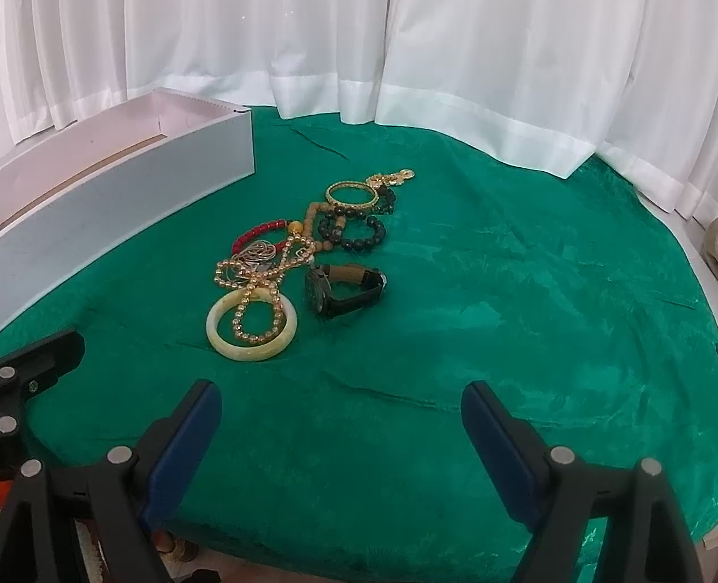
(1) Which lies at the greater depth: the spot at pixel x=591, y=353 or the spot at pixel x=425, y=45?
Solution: The spot at pixel x=425, y=45.
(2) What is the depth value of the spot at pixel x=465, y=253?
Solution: Approx. 0.380 metres.
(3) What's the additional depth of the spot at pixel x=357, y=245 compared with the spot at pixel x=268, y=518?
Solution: Approx. 0.182 metres.
